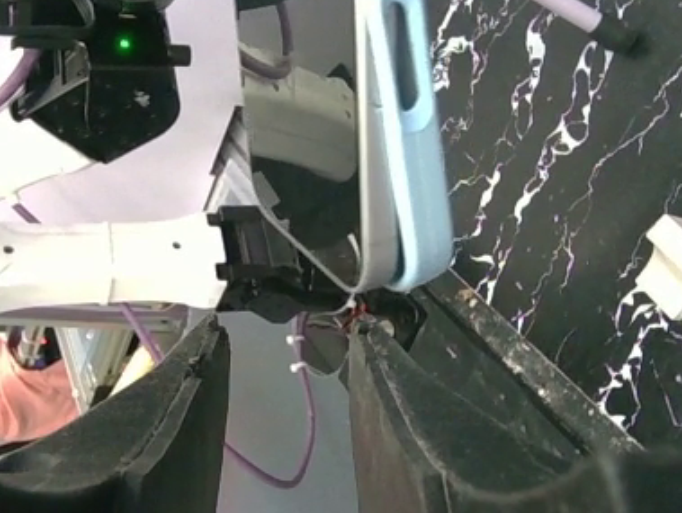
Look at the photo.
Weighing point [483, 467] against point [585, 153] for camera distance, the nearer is point [483, 467].
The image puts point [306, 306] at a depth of 58.2 cm.
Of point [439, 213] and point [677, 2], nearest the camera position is point [439, 213].
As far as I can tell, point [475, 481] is 6.7 cm from the camera.
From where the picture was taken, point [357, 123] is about 13.2 cm away.
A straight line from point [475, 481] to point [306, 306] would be 51.7 cm long.
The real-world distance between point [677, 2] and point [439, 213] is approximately 37.5 cm.
